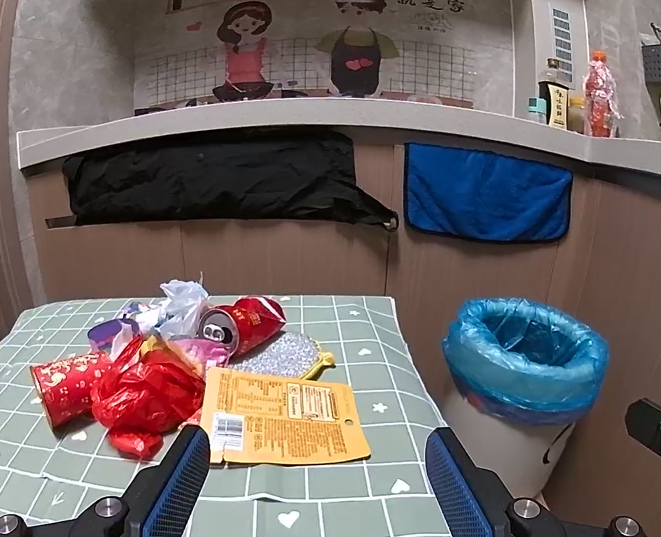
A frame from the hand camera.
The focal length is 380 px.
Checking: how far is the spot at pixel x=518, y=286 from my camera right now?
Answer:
Around 731 mm.
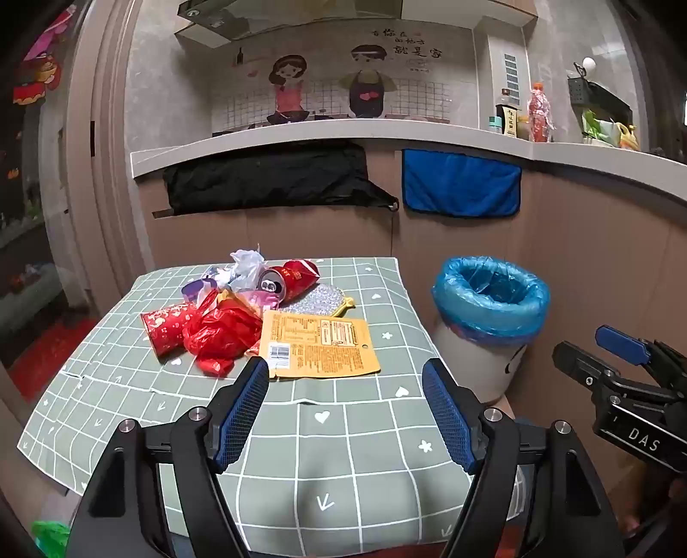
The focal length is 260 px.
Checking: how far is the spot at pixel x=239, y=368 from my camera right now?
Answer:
Around 299 mm.
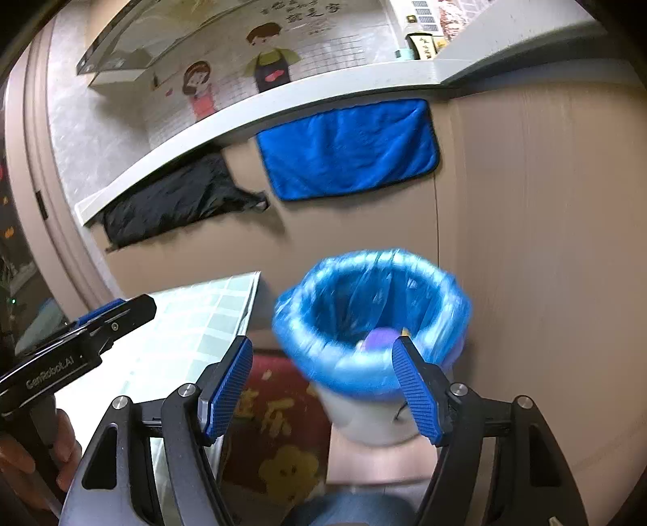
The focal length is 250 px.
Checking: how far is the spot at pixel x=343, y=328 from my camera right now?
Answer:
Around 461 mm.
